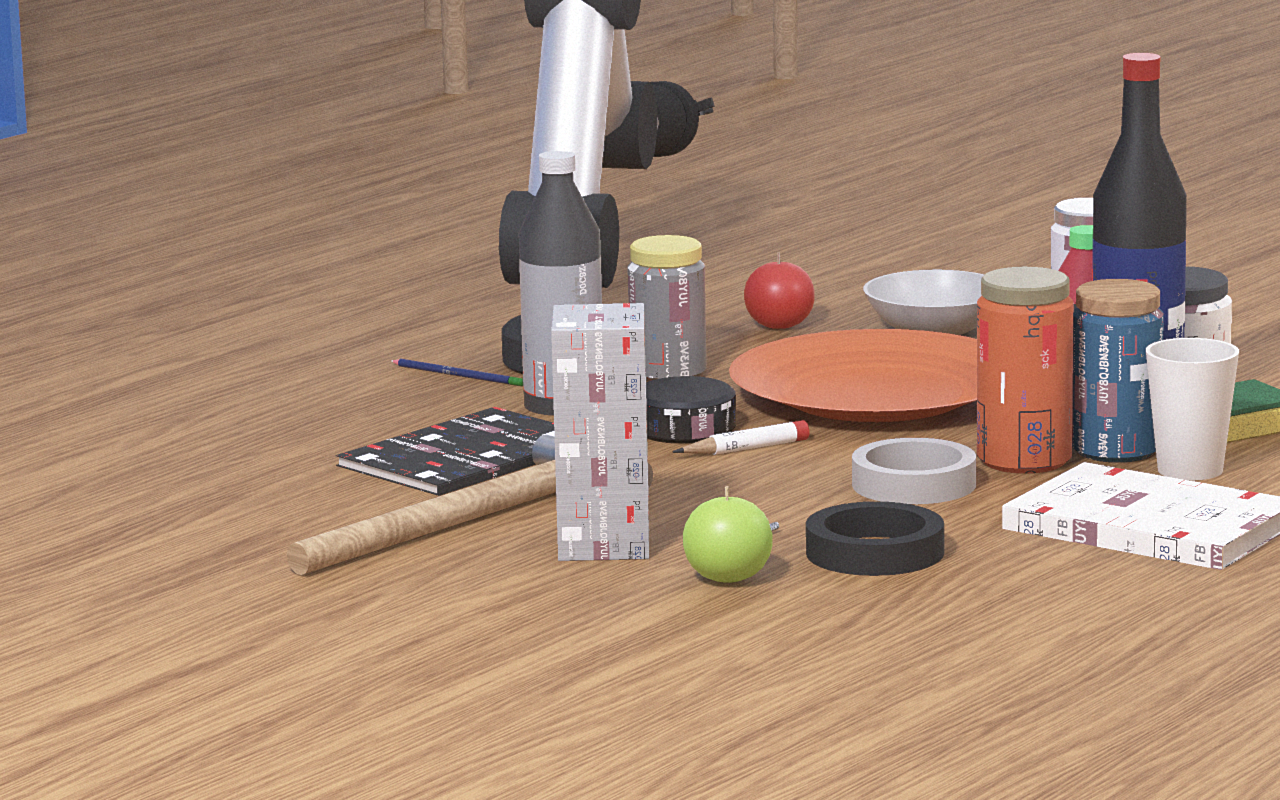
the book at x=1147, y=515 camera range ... 3.1 meters.
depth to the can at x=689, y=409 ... 3.3 meters.
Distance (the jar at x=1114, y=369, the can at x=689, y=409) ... 0.3 meters.
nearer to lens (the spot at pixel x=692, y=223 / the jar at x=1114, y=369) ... The jar at x=1114, y=369.
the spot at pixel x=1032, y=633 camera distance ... 2.9 meters.
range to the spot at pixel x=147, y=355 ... 3.6 meters.
